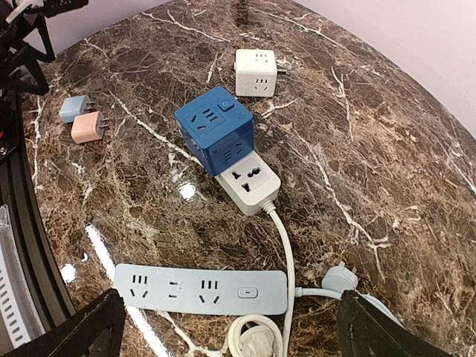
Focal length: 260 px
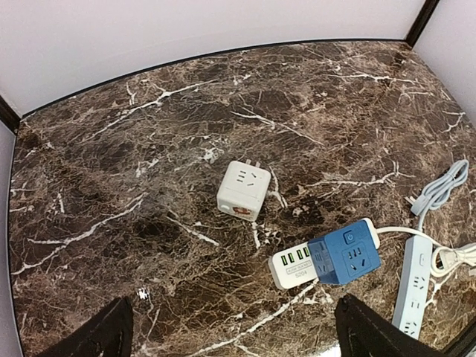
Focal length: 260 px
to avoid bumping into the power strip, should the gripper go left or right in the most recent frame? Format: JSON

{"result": "left"}

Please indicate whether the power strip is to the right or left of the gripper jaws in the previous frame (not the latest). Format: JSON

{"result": "left"}

